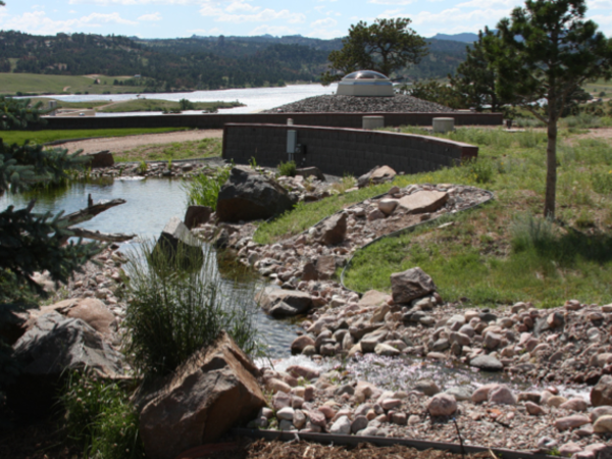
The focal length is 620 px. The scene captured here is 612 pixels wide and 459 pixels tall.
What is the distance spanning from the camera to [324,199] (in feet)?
45.8

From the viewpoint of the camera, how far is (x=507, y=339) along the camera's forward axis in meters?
6.43

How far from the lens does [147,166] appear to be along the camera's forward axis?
23.1m

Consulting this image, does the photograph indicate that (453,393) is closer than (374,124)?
Yes

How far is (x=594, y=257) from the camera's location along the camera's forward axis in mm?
8288

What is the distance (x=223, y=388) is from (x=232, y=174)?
10.6 m

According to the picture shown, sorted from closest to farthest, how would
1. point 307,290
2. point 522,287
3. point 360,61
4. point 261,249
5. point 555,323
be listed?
point 555,323
point 522,287
point 307,290
point 261,249
point 360,61

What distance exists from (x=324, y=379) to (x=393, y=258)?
422cm

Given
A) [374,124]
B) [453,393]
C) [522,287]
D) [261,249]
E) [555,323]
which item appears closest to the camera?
[453,393]

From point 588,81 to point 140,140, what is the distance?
2225 centimetres

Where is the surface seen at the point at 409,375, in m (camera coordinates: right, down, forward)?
(0.97, 1.37, 5.78)

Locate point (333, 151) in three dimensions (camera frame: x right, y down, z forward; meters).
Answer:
(0.87, -2.50, 20.04)

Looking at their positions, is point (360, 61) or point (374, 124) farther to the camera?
point (360, 61)

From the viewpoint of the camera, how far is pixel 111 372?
4.77 m

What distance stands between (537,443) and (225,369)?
1974 millimetres

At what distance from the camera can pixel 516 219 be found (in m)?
9.46

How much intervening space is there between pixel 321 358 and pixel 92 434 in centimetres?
299

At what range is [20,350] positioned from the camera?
4.69m

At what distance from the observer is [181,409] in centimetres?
399

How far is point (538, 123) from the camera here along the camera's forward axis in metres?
24.4

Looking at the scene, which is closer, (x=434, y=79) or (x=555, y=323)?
(x=555, y=323)

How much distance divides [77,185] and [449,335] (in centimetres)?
1717

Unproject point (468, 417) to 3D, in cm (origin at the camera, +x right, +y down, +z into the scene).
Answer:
(107, 123, 405)
